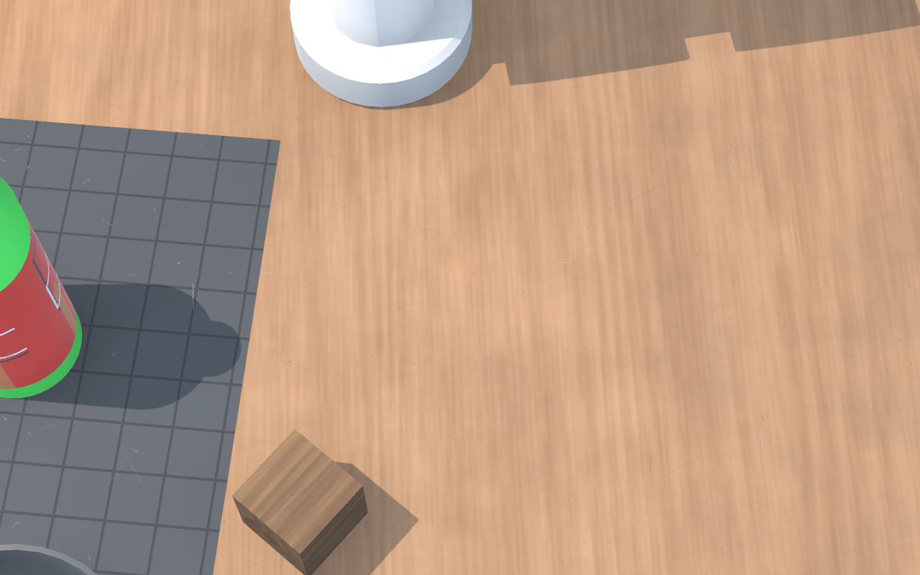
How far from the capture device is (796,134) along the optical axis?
3.384 feet

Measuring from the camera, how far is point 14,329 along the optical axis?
2.924 ft

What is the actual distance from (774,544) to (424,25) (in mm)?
361

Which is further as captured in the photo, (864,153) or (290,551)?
(864,153)

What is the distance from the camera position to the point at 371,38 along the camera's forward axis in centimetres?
101.0

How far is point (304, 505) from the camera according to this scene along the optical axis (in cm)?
88.9

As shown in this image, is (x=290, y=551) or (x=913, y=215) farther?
(x=913, y=215)

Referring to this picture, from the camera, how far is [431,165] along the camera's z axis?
102.4cm

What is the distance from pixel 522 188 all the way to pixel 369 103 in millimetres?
106

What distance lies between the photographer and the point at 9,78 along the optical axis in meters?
1.051

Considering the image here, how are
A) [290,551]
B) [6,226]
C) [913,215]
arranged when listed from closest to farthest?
1. [6,226]
2. [290,551]
3. [913,215]

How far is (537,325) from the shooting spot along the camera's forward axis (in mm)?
982

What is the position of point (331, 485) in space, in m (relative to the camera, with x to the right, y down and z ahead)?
(-0.066, 0.102, 0.893)

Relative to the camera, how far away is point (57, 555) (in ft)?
2.855

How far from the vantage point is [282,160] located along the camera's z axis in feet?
3.367

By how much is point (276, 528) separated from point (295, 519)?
0.011m

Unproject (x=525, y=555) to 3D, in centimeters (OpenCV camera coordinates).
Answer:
(3.5, 14.3, 92.7)

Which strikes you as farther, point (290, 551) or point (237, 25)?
point (237, 25)

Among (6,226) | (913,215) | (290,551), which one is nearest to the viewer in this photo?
(6,226)

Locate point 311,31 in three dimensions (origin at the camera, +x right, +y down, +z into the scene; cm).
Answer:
(-8.8, -15.1, 102.2)

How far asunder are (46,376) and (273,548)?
15.9cm

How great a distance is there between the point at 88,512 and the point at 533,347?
10.28 inches

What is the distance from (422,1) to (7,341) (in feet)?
1.001
